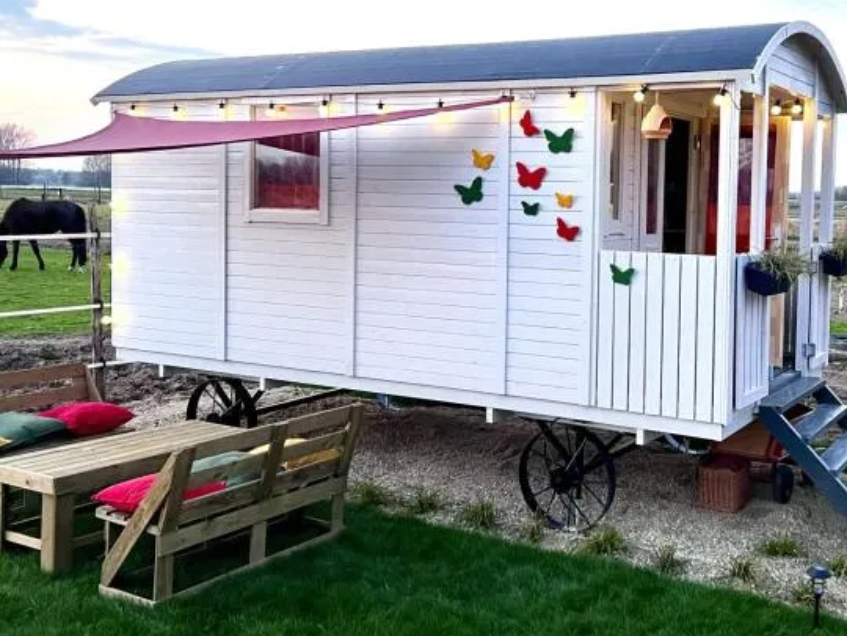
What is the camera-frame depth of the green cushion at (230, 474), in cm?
495.5
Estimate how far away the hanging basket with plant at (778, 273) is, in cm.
573.8
